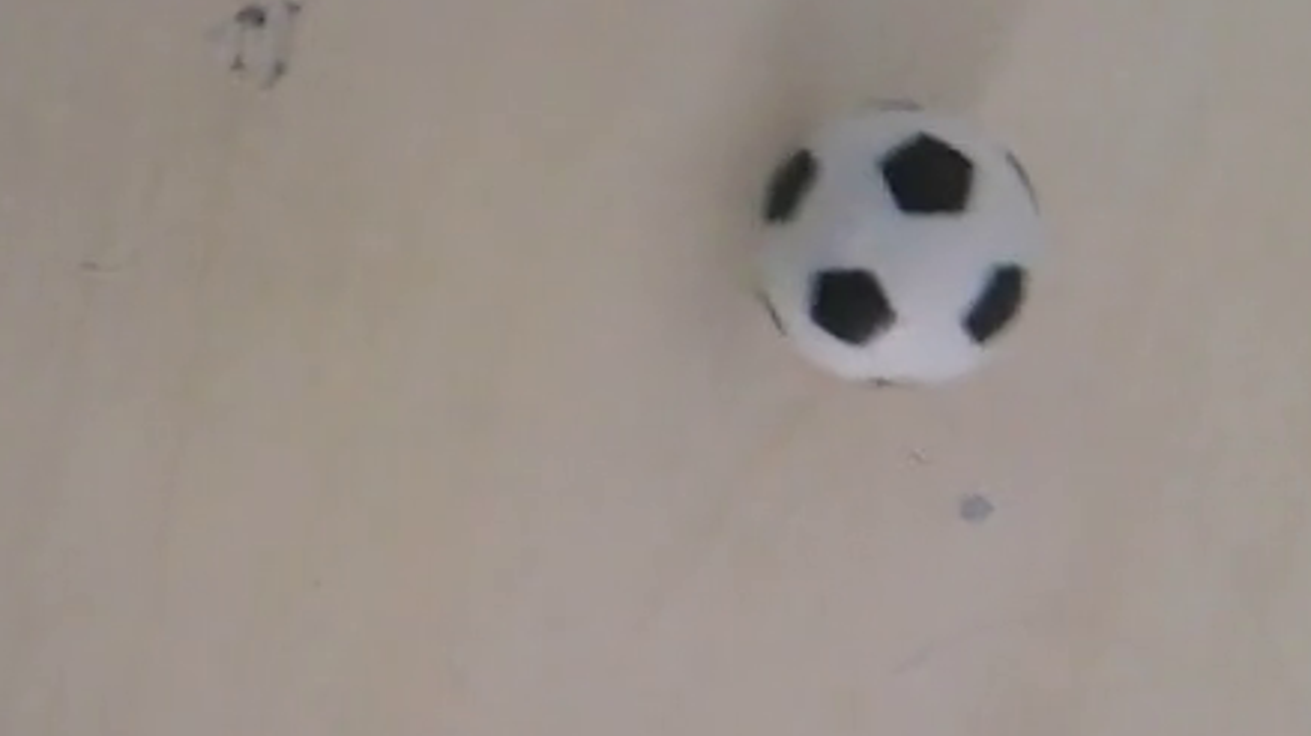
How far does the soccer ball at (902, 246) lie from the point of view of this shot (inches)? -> Looks like 7.0 inches.
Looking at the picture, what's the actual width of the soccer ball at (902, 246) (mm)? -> Just about 32 millimeters.
